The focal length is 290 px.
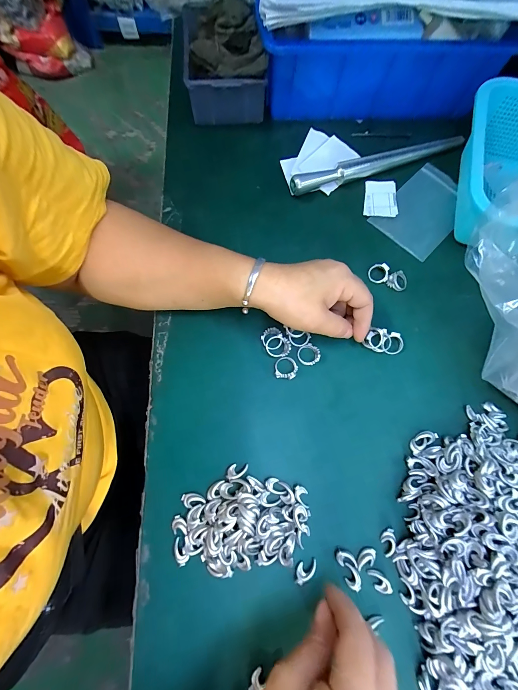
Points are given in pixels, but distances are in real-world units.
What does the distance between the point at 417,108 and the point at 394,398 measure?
0.353 metres

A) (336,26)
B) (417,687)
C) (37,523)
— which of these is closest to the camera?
(37,523)

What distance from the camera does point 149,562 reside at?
24.4 cm

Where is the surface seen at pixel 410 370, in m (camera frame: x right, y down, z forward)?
(0.153, 0.026, 0.297)

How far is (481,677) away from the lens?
0.696ft

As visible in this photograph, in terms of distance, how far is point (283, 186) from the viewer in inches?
13.90

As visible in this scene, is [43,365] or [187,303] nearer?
[43,365]

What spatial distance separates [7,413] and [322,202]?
365 millimetres

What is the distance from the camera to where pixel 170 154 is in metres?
0.338

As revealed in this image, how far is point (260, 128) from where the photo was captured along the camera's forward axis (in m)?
0.385

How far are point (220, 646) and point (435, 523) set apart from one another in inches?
7.75

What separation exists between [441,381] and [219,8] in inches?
19.63

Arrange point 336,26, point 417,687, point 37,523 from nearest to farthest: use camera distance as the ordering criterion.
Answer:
point 37,523
point 417,687
point 336,26

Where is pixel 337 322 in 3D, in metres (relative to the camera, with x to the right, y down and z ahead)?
(0.071, -0.021, 0.267)

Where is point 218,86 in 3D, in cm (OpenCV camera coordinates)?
(-4.9, -31.2, 35.4)

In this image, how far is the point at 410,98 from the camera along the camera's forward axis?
34.9cm

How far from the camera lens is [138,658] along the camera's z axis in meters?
0.227

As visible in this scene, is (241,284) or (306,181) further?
(306,181)

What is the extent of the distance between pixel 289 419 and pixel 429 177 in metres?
0.340

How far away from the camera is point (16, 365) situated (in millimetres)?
188

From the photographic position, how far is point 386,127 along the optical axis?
0.373 m

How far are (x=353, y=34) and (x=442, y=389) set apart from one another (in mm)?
376

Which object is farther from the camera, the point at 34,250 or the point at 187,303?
the point at 187,303
